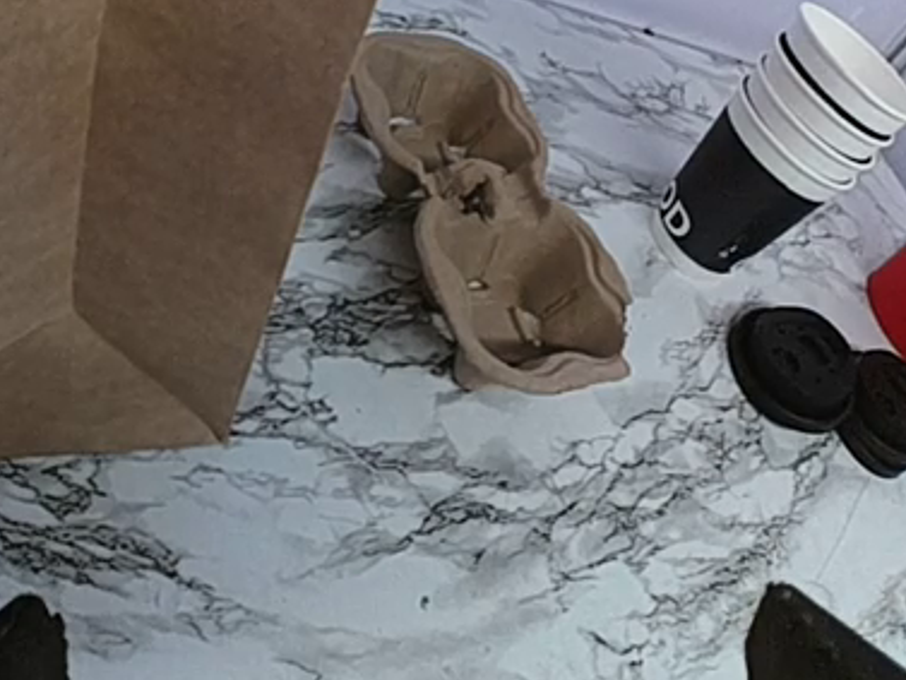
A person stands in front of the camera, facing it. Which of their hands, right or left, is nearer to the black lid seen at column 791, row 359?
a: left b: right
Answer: a
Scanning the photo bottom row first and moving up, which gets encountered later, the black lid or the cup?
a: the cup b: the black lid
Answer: a
